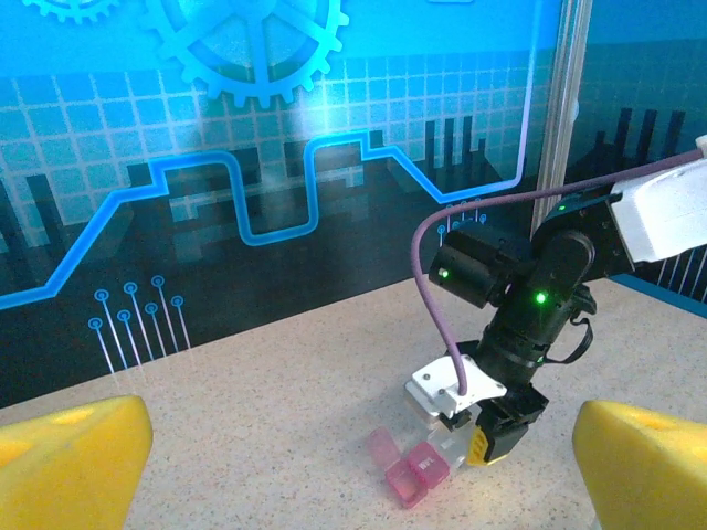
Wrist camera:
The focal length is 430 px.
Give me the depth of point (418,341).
About 0.67 m.
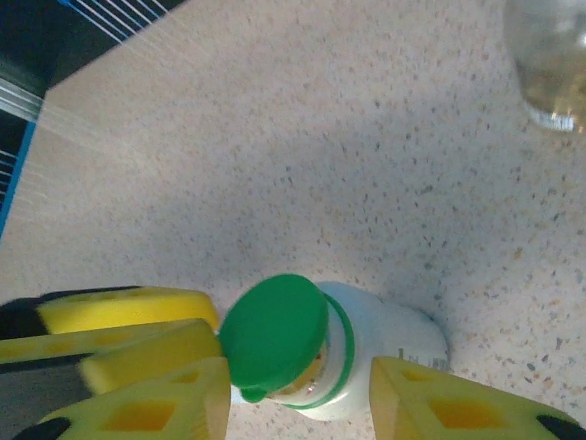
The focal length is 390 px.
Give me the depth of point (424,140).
About 0.23 m.
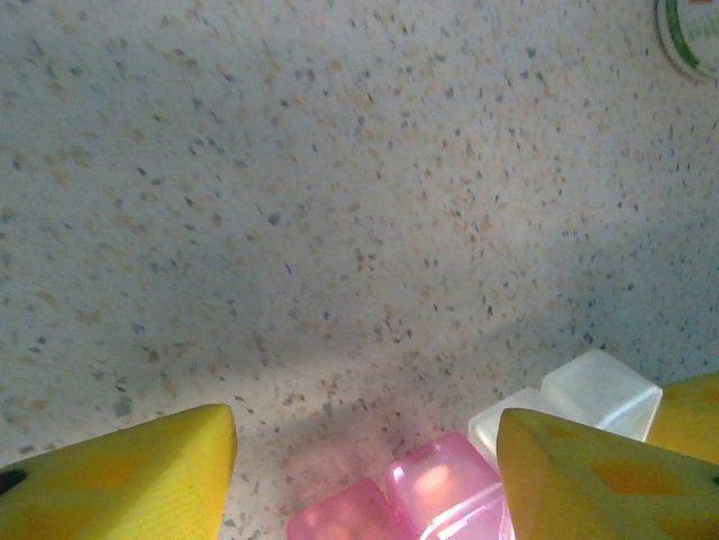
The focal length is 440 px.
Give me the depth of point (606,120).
About 0.17 m.
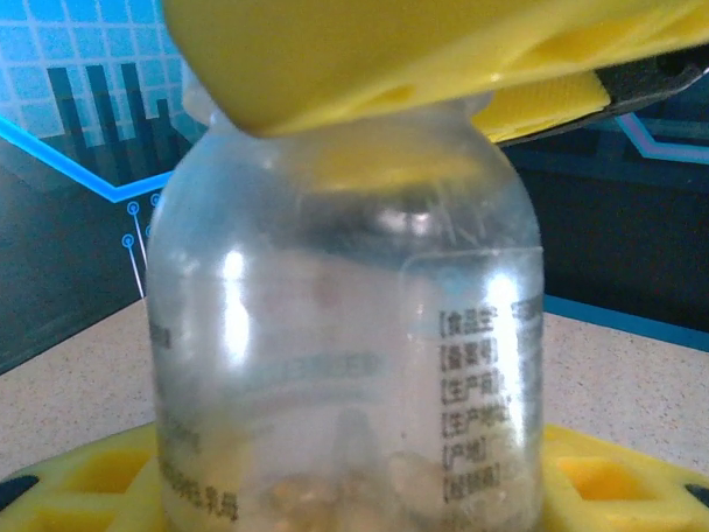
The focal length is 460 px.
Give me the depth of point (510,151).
About 0.60 m.
